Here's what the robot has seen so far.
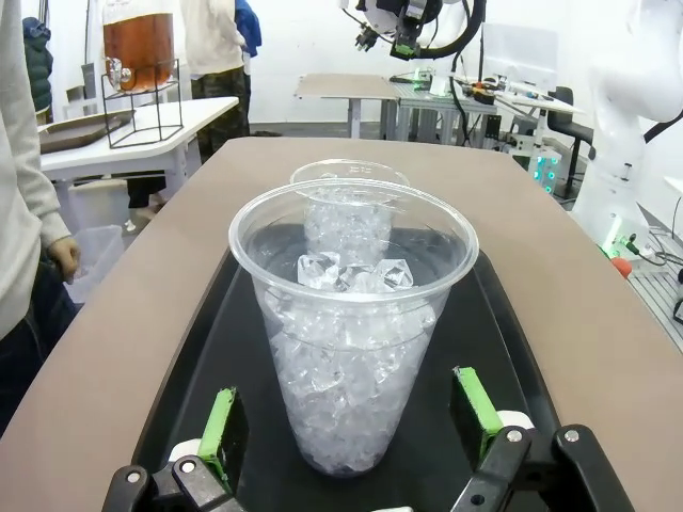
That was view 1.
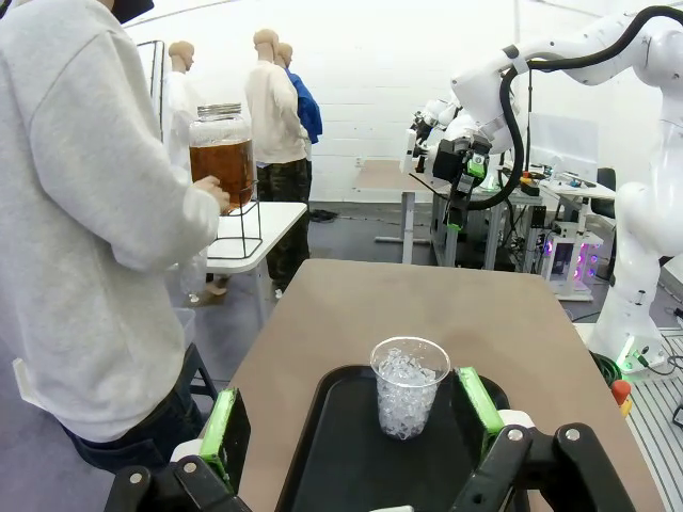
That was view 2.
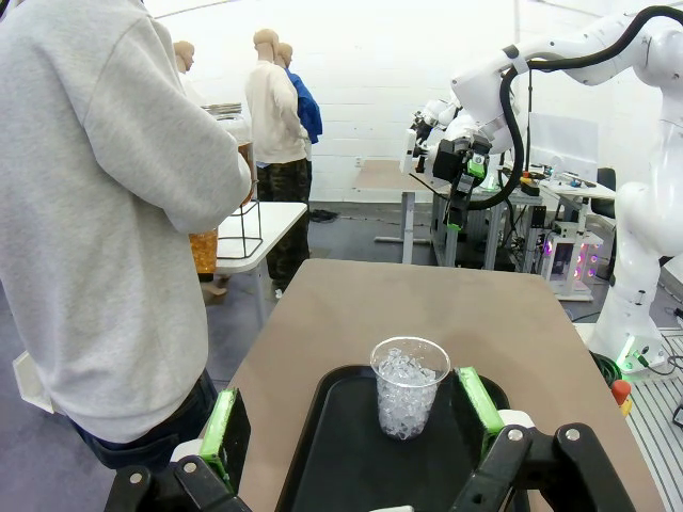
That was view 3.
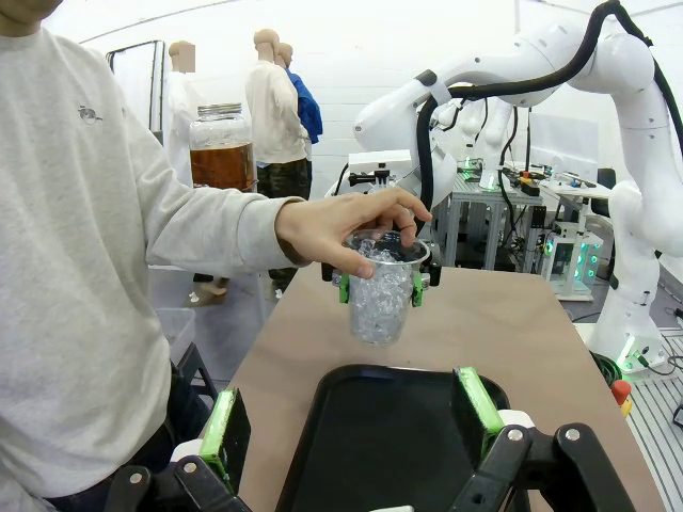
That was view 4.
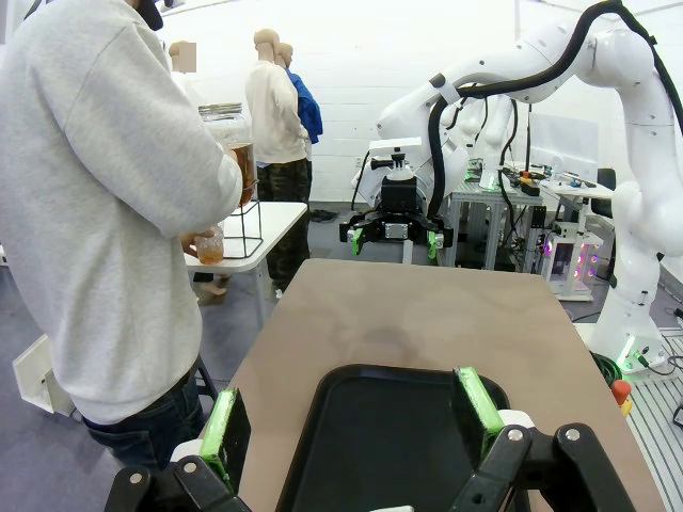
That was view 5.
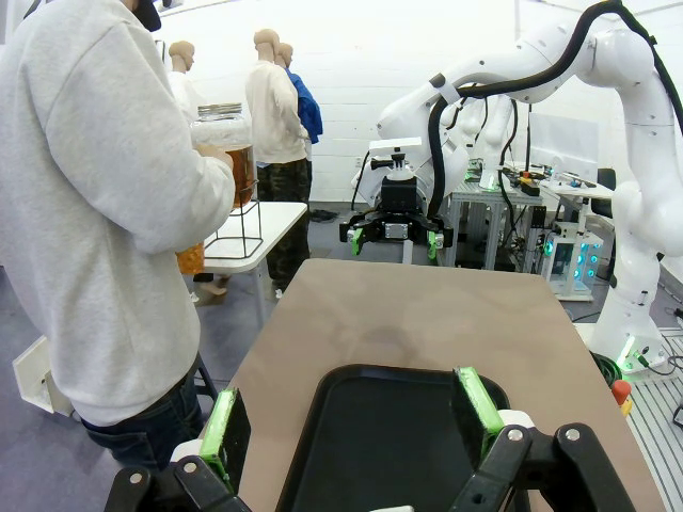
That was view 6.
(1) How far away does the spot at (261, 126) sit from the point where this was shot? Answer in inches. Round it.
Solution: 82
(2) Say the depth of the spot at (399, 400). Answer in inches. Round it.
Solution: 20
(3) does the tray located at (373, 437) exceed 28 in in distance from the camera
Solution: No.
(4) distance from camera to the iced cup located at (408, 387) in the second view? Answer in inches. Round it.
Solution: 15
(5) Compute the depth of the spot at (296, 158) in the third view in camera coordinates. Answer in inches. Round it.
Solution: 86
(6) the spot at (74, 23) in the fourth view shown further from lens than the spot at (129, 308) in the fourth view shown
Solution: Yes.
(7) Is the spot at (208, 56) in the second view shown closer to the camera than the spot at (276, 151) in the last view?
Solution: No.
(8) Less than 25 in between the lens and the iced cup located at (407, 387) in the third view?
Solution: Yes.
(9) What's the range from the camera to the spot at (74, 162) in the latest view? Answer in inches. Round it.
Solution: 12
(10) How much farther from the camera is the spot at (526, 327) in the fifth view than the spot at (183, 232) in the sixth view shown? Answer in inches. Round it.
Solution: 11
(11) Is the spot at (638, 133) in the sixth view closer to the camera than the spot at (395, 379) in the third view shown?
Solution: No.
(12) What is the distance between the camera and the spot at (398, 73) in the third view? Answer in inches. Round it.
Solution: 142
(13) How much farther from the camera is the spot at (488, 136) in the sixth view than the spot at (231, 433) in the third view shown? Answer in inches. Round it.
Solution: 84
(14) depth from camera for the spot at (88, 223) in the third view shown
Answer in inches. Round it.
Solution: 13
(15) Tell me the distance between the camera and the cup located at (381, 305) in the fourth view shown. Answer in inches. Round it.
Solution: 15
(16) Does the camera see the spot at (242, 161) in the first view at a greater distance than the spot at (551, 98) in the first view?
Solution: No.
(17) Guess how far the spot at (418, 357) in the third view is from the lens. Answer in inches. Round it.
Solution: 18
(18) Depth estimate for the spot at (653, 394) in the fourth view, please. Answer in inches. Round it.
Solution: 25
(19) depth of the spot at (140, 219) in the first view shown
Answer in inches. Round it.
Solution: 82
